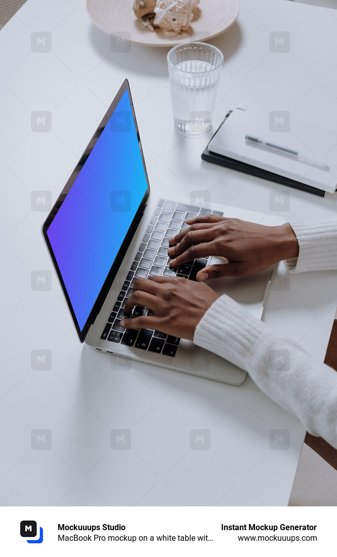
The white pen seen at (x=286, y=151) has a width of 1.0 cm.
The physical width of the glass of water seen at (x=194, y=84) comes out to 6.8 cm.
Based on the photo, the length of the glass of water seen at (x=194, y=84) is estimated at 13.5 cm.
